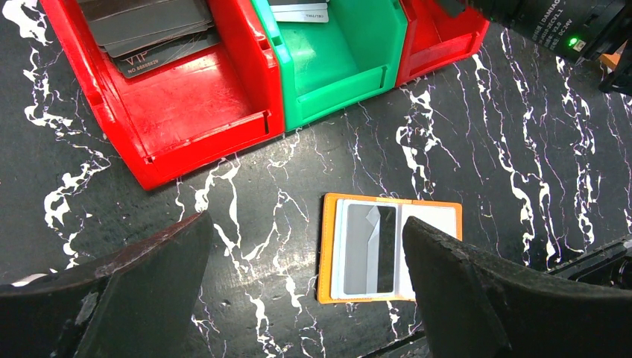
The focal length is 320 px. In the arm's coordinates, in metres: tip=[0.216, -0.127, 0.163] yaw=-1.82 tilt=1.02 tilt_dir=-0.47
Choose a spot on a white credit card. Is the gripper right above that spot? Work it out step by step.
White credit card: at (312, 15)
Going straight down, the gripper lands at: (251, 217)
Error right in the picture ≈ 0.053 m
Error up in the picture ≈ 0.195 m
Picture right, in the arm's axes = (cos(yaw), sin(yaw)) = (cos(-1.82), sin(-1.82)) = (-0.247, -0.969)
Picture up, in the arm's axes = (-sin(yaw), cos(yaw)) = (0.969, -0.247)
Move = error right × picture right + error up × picture up = 0.053 × (-0.247, -0.969) + 0.195 × (0.969, -0.247) = (0.176, -0.100) m
Target = tip + move = (0.216, -0.127) + (0.176, -0.100) = (0.392, -0.227) m
Length of the move = √(0.176² + (-0.100)²) = 0.202 m
Lined up (within 0.02 m)? 0.202 ≥ 0.02, so no
